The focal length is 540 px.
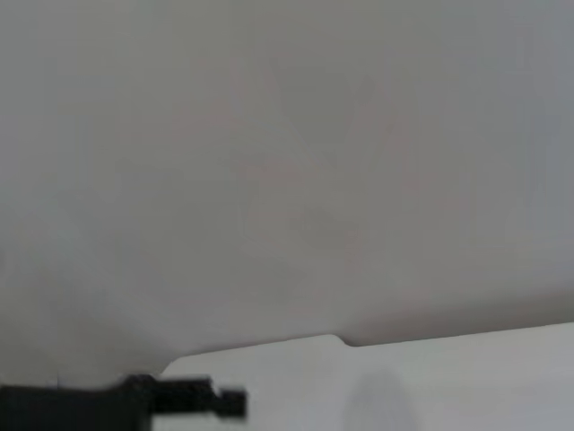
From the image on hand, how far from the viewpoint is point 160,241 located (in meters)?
0.61

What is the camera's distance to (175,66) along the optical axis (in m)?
0.43

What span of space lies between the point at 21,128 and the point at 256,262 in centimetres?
27.4

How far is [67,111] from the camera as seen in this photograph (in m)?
0.51

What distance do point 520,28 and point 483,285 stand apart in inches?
9.10

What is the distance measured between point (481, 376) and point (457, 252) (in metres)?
0.10

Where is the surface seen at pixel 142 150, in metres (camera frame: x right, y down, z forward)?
(-0.142, -0.063, 0.514)

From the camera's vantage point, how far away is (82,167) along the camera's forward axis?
1.847ft

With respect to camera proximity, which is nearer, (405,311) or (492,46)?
(492,46)

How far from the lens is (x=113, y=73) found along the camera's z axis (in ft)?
1.51

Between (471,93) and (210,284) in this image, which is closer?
(471,93)

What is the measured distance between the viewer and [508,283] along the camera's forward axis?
464mm

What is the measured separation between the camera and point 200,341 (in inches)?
29.34

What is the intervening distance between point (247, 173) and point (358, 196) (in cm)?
10.3

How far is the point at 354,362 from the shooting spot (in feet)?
1.79

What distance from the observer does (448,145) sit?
0.39 m

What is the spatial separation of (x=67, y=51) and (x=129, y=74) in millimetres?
59

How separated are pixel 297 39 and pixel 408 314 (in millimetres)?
296

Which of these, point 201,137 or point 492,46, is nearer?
point 492,46

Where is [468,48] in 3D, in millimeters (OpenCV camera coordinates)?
(109, -105, 341)

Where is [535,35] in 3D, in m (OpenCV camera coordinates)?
(0.143, -0.107, 0.324)
